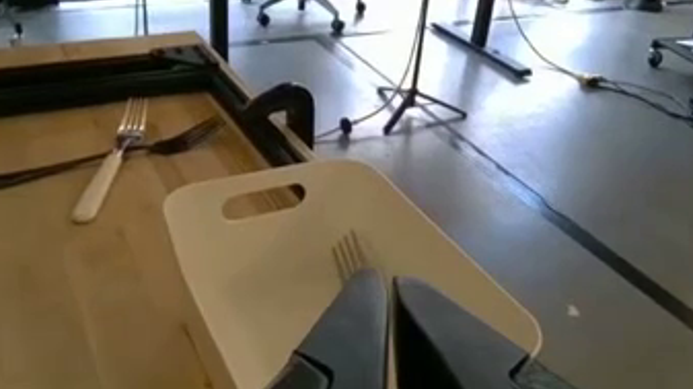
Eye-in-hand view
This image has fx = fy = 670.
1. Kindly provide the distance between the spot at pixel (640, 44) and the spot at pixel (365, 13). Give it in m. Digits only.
1.58
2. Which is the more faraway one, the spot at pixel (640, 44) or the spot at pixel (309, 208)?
spot at pixel (640, 44)
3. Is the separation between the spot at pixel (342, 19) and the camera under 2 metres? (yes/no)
no
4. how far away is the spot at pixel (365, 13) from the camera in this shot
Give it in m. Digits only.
3.66
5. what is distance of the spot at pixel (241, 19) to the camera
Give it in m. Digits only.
3.53
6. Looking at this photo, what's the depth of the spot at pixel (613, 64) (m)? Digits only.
3.49
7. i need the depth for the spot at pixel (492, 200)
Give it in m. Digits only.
2.26
